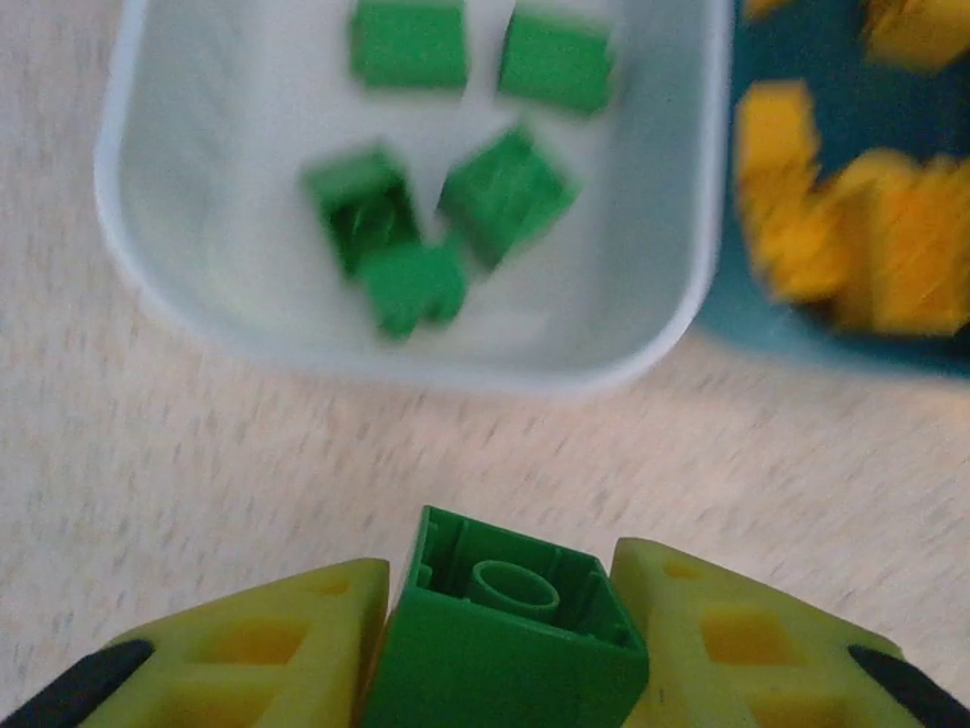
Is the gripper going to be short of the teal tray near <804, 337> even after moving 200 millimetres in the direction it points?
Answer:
nope
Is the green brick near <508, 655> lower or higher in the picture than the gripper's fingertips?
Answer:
lower
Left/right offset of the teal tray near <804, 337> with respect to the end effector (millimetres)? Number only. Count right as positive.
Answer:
+94
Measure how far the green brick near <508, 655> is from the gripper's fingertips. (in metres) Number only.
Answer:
0.028
